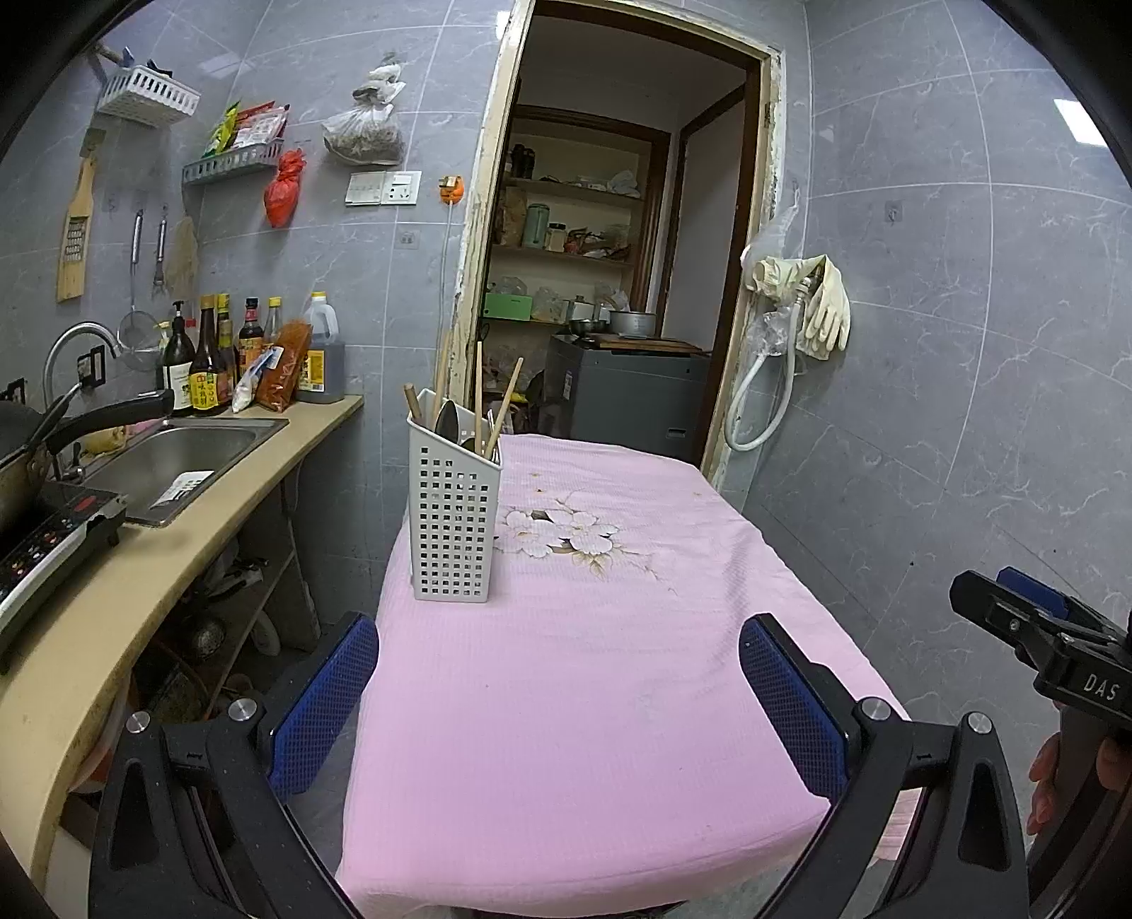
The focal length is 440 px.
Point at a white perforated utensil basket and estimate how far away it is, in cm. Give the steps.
Position in the image: (453, 486)
Edges: (407, 509), (496, 508)
Size in pixels = √((496 - 407)² + (509 - 508)²) = 89 px
Real size ≈ 7.3 cm
Depth = focal length × real size / size in pixels = 440 × 7.3 / 89 = 36.1 cm
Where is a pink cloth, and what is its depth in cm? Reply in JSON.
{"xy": [567, 744], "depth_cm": 26.3}
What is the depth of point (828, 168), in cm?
73.0
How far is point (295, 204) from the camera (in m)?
0.710
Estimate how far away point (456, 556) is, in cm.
36.6
